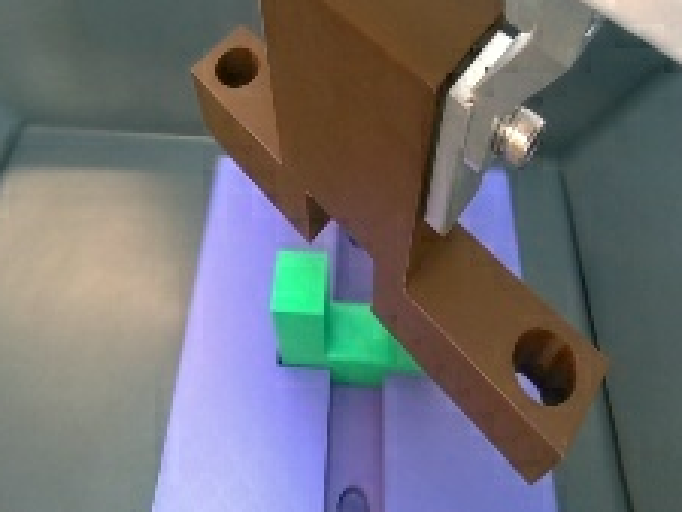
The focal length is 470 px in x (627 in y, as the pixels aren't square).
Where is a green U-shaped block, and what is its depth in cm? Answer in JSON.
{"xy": [347, 340], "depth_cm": 30.1}
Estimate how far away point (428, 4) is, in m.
0.112
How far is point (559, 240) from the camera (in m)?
0.410
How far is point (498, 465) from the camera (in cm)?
27.7
